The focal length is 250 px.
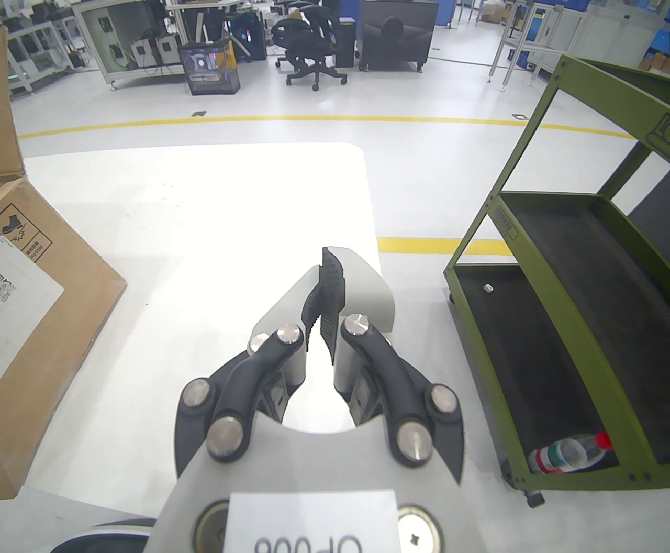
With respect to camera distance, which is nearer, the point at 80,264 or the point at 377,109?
the point at 80,264

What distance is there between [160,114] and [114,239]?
259.1 centimetres

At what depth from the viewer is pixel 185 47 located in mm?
2232

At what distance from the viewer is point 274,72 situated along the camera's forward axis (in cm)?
283.7

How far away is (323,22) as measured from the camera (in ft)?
7.62

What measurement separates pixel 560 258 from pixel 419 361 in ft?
1.72

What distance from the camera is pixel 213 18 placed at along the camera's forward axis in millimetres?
2415

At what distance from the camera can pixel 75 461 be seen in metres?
0.20

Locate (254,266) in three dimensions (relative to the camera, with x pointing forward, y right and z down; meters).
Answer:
(0.338, -0.094, -0.002)

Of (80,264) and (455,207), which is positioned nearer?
(80,264)

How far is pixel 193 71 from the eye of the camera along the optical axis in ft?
7.73

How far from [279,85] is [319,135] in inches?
47.85

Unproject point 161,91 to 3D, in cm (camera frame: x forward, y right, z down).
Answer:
(262.5, -178.2, -194.4)

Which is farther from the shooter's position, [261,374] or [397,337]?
[397,337]

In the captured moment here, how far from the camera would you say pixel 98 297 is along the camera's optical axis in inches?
10.99

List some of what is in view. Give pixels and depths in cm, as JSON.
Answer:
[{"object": "plastic bottle", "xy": [567, 452], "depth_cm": 47.5}, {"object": "table", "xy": [209, 210], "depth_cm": 40.9}]

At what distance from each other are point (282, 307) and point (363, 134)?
82.55 inches

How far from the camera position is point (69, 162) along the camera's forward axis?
1.721 ft
